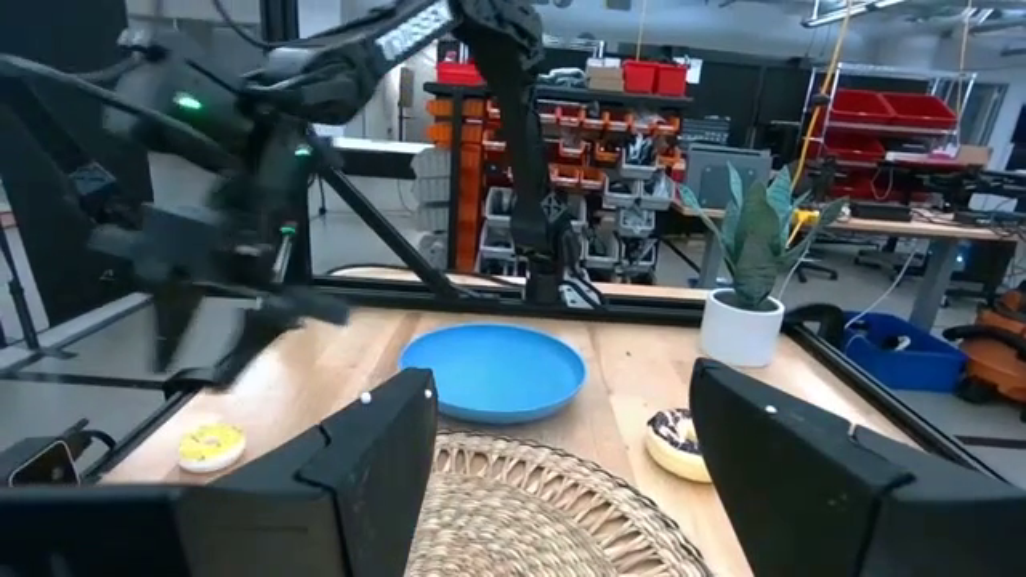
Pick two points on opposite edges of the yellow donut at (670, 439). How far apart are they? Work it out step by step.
Physical size ~ 5.9 cm
Edges: (662, 412), (682, 477)
Apparent size = sqrt((682 - 662)**2 + (477 - 412)**2) = 68 px
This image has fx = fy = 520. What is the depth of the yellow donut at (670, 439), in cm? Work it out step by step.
Distance from the camera = focal length * physical size / apparent size = 520 * 5.9 / 68 = 45.1 cm
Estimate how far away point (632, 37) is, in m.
4.07
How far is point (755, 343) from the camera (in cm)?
63.4
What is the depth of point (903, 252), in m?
3.62
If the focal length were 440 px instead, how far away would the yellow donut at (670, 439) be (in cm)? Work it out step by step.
Distance from the camera = focal length * physical size / apparent size = 440 * 5.9 / 68 = 38.2 cm
